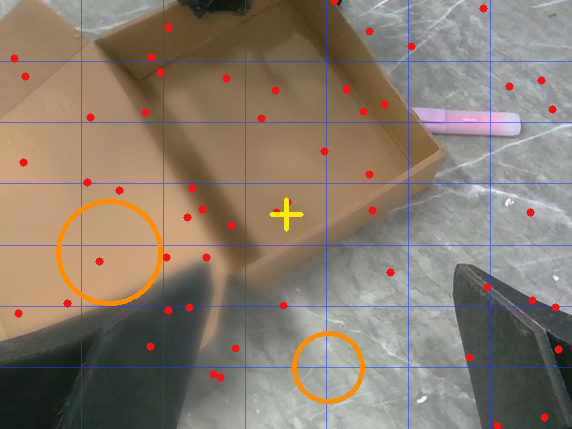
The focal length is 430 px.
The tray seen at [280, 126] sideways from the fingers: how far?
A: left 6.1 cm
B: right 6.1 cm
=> A: left 6.1 cm
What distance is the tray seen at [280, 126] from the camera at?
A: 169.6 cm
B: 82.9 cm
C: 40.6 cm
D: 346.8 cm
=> C: 40.6 cm
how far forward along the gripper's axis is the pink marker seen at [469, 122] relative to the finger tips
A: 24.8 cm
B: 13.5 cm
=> A: 24.8 cm
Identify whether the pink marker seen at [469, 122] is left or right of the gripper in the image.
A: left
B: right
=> B: right
